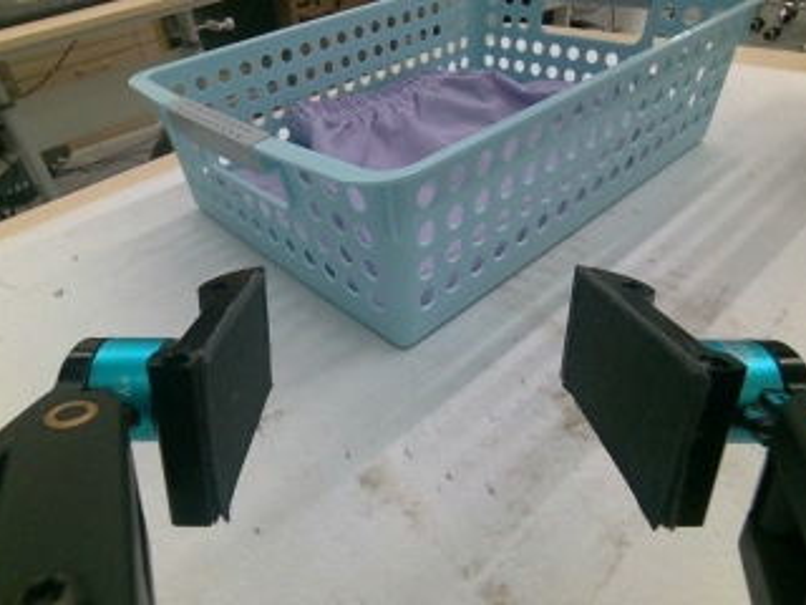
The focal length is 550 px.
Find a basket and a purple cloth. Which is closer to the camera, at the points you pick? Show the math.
Basket: at (492, 238), depth: about 22.9 cm
Purple cloth: at (429, 114), depth: about 35.7 cm
Compare the depths: 22.9 < 35.7
Closer: basket
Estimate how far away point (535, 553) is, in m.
0.159
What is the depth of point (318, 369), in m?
0.227
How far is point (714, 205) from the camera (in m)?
0.296
